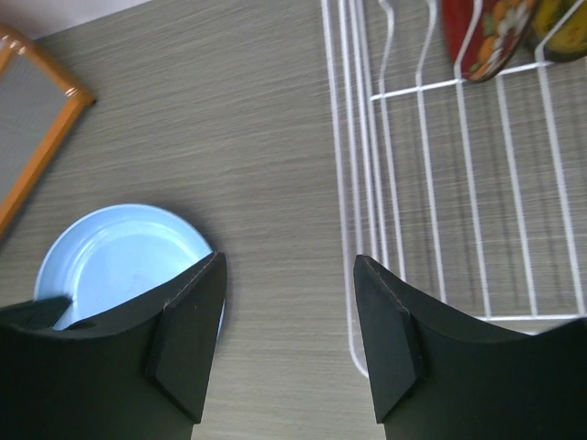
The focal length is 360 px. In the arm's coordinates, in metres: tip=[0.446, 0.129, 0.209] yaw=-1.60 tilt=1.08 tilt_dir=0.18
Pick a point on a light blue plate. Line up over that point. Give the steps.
Light blue plate: pixel (121, 251)
Going straight down, the gripper lands at: (365, 272)
Offset right in the image ~ -0.257 m
Offset up in the image ~ 0.021 m
Image right, in the arm's axes = (cos(yaw), sin(yaw)) = (cos(-1.60), sin(-1.60)) = (-0.029, -1.000)
Image up, in the arm's axes = (-sin(yaw), cos(yaw)) = (1.000, -0.029)
Move = offset right * image right + offset up * image up = -0.257 * (-0.029, -1.000) + 0.021 * (1.000, -0.029) = (0.028, 0.256) m
Target = tip + move = (0.446, 0.129) + (0.028, 0.256) = (0.474, 0.385) m
Distance to move = sqrt(0.028**2 + 0.256**2) = 0.258 m
Already lined up (within 0.02 m)? 0.258 >= 0.02, so no
